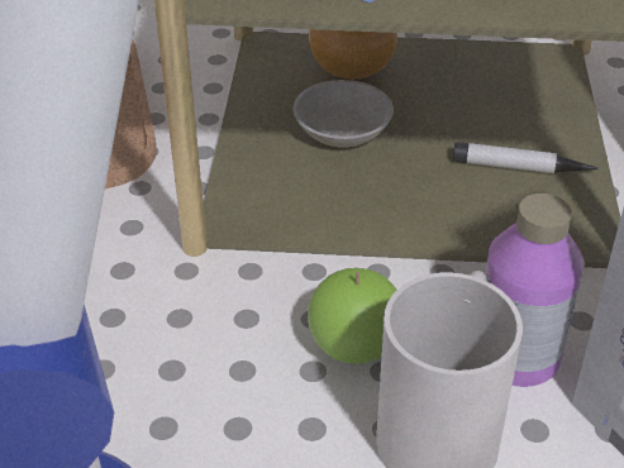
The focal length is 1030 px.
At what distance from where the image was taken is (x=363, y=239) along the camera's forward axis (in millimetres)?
754

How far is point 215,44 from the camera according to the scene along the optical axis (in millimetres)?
958

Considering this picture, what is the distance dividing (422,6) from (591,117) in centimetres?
29.0

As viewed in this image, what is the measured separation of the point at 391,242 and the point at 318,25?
0.634 feet

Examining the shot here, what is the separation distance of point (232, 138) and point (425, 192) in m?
0.17

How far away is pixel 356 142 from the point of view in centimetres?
81.1

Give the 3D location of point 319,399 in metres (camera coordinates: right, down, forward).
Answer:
(0.005, 0.104, 0.654)

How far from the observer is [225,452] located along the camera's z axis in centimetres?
62.5

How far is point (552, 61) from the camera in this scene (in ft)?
3.04

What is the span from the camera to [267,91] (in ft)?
2.93

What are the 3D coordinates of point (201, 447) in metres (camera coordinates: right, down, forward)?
(-0.066, 0.129, 0.628)

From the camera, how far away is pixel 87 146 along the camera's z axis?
366 millimetres

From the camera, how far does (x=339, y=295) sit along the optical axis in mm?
644

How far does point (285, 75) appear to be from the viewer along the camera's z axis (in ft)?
2.99

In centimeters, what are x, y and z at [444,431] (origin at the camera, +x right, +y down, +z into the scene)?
(7.2, 10.7, 56.2)
